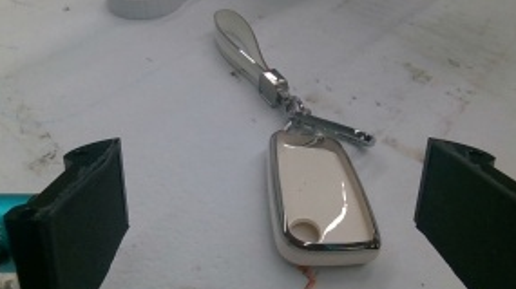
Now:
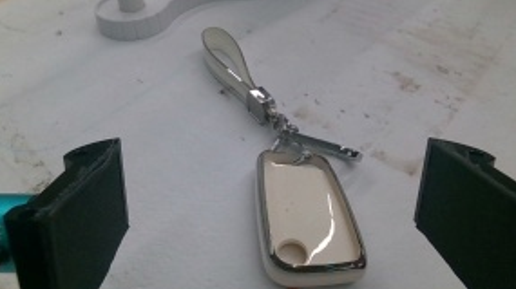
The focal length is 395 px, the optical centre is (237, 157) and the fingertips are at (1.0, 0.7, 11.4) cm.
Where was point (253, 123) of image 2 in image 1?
[264, 105]
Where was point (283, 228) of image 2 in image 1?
[295, 207]
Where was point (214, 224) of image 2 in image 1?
[225, 202]
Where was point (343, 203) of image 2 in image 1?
[356, 185]
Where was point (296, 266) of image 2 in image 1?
[308, 244]
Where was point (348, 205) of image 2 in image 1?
[361, 187]
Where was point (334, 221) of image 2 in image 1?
[346, 202]
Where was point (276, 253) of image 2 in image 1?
[288, 231]
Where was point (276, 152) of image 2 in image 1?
[288, 134]
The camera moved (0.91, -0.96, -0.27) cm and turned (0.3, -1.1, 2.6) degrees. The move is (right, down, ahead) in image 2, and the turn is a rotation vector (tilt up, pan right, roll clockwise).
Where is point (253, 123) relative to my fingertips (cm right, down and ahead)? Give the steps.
In image 1: (264, 105)
Lens distortion: small
Corrected for the turn = (264, 105) rotated by (-0.3, 1.1, -2.6) degrees = (269, 106)
Parallax in y = 106 - 123 = -17 px
Pixels from centre = 106 - 157 = -51 px
Depth = (focal length × move down - pixels from centre × move ahead) / parallax = (395 × (-0.96) - (-51) × (-0.27)) / (-17) = (-379.2 - 13.77) / (-17) = -392.97 / (-17) = 23.1 cm
Right of the camera = (x - centre x) × depth / focal length = (253 - 237) × 23.1 / 395 = 0.9 cm
Down from the camera = (y - centre y) × depth / focal length = (123 - 157) × 23.1 / 395 = -2.0 cm
From the fingertips = (right, down, depth) - fingertips = (0.9, -2.0, 23.1) - (1.0, 0.7, 11.4) = (-0.1, -2.7, 11.7) cm
Would closing now pinch that exact spot? no
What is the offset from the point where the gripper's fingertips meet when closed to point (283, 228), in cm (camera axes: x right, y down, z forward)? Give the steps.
In image 1: (295, 207)
Lens distortion: small
Corrected for the turn = (295, 207) rotated by (-0.3, 1.1, -2.6) degrees = (305, 206)
Parallax in x = 305 - 283 = 22 px
Pixels from centre = 305 - 237 = 68 px
Depth = (focal length × move right - pixels from centre × move ahead) / parallax = (395 × 0.91 - 68 × (-0.27)) / 22 = (359.45 - (-18.36)) / 22 = 377.81 / 22 = 17.2 cm
Right of the camera = (x - centre x) × depth / focal length = (283 - 237) × 17.2 / 395 = 2.0 cm
Down from the camera = (y - centre y) × depth / focal length = (228 - 157) × 17.2 / 395 = 3.1 cm
From the fingertips = (right, down, depth) - fingertips = (2.0, 3.1, 17.2) - (1.0, 0.7, 11.4) = (1.0, 2.4, 5.8) cm
Would closing now pinch that exact spot? no
